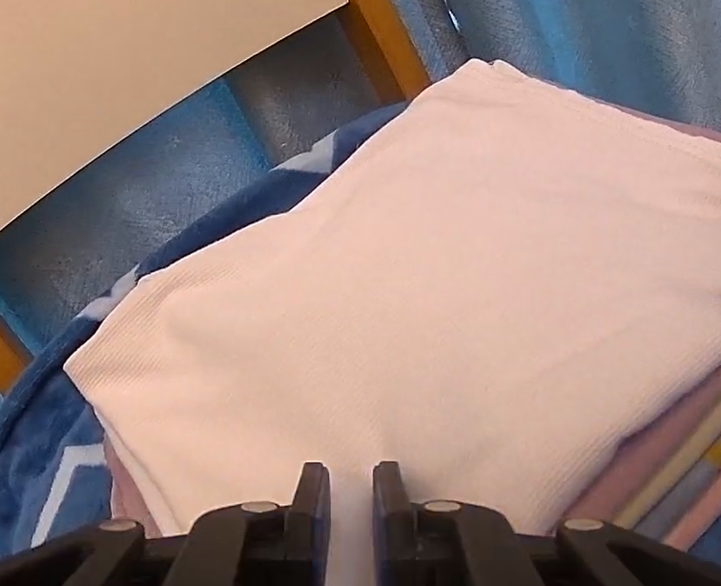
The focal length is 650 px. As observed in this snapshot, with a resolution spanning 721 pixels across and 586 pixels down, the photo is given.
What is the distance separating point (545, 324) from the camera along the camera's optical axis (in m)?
0.17

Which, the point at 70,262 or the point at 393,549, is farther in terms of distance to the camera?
the point at 70,262

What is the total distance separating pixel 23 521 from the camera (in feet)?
1.04

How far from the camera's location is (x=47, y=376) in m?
0.36

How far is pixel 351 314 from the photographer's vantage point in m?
0.20

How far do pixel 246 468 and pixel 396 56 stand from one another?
14.05 inches

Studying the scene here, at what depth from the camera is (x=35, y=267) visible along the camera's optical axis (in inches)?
16.72

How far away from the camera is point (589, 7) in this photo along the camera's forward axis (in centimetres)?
51.5

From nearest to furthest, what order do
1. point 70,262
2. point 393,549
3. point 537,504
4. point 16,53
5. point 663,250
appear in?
point 393,549 → point 537,504 → point 663,250 → point 16,53 → point 70,262

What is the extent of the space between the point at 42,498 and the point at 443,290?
25.7cm

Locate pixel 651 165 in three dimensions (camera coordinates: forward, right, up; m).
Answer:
(0.213, 0.103, 0.046)

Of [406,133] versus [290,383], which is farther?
[406,133]

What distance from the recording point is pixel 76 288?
1.449 ft

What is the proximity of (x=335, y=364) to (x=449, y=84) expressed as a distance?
0.501ft

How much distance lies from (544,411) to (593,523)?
57 millimetres

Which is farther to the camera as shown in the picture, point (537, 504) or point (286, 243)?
point (286, 243)

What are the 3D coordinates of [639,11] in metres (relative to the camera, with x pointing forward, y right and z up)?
(0.454, 0.223, 0.228)

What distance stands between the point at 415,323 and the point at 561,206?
0.07m

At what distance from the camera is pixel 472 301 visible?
188mm

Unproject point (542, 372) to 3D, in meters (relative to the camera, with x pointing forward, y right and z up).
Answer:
(0.160, 0.046, -0.020)

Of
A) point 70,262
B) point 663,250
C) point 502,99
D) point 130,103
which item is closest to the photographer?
point 663,250

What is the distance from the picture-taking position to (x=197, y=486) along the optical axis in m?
0.18
